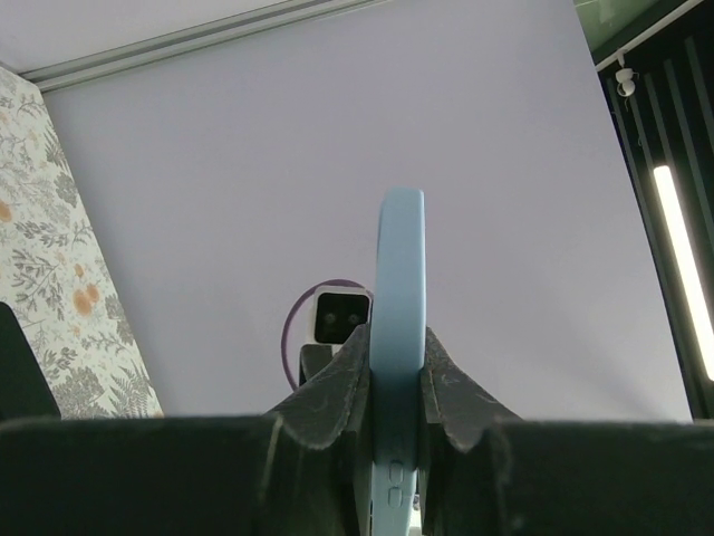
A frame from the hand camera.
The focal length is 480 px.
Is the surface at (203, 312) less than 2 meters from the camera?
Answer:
Yes
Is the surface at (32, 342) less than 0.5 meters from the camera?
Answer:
No
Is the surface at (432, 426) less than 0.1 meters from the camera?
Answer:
Yes
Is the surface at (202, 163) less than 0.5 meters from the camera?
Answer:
No
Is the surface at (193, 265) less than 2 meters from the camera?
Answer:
Yes
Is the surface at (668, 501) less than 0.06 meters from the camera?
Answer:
Yes
